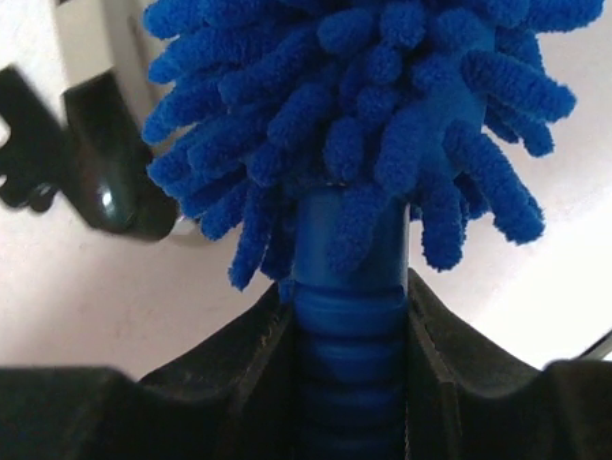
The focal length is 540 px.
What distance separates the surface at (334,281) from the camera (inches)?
4.3
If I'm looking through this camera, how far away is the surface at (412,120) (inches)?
3.9
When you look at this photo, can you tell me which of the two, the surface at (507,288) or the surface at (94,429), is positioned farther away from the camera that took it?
surface at (507,288)
